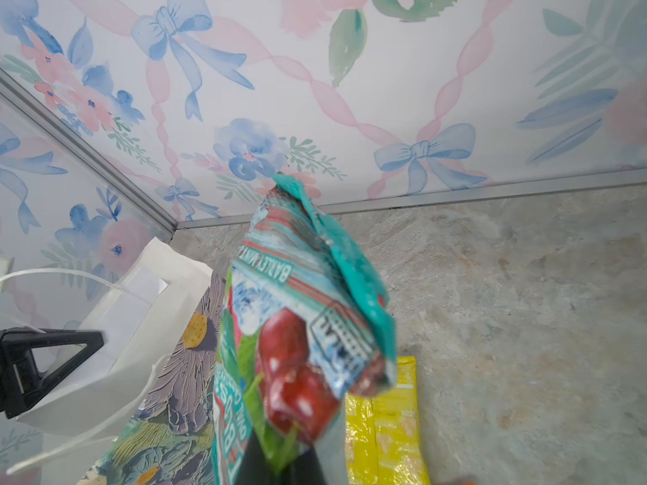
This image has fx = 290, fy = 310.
The camera sees the point at (x=284, y=63) at a depth of 405mm.
The range from the camera to the point at (x=601, y=85) is 382mm.
Comparing how far the point at (x=38, y=23) and the point at (x=140, y=351) are from the camera, the nearer is the point at (x=140, y=351).
The point at (x=583, y=129) lies at roughly 424mm from the camera.
